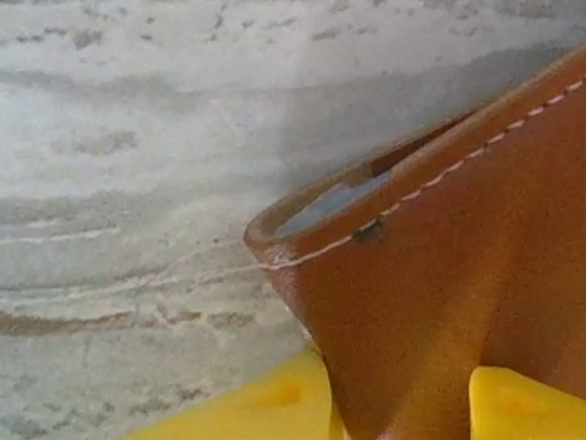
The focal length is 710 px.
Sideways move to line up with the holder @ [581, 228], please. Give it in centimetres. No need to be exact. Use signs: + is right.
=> +2
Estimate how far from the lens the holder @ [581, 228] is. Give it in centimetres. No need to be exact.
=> 9
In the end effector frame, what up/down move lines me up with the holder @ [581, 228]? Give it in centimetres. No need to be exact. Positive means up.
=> +2
